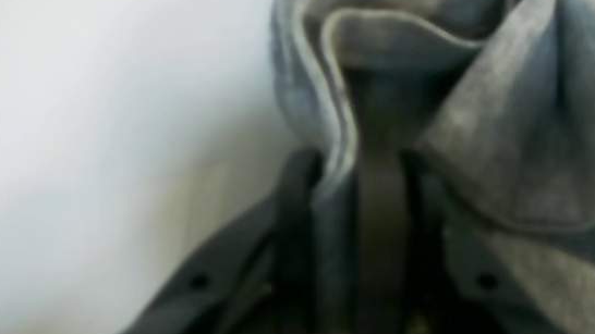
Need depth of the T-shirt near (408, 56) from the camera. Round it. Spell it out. Thirteen centimetres.
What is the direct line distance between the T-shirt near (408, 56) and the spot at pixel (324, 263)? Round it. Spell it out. Five centimetres.
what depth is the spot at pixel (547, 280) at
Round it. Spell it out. Twelve centimetres.
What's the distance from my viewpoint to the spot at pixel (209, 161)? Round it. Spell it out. Twelve centimetres.
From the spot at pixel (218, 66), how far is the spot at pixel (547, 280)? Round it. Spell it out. Eight centimetres.
